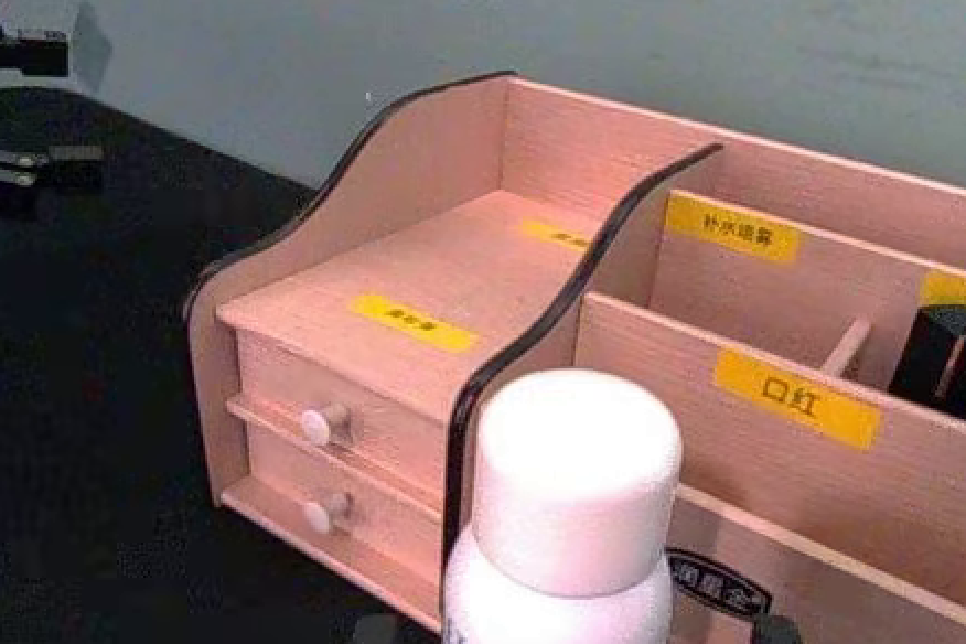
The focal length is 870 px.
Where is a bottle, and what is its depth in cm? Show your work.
Position in the image: (561, 609)
Opposite edges: (444, 600), (671, 613)
Size in the image = √((671 − 444)² + (613 − 600)²) = 227 px
True size ≈ 4.1 cm
Distance from the camera = focal length × true size / size in the image = 870 × 4.1 / 227 = 15.7 cm
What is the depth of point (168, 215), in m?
0.57
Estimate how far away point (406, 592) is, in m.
0.29
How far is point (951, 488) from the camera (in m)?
0.24
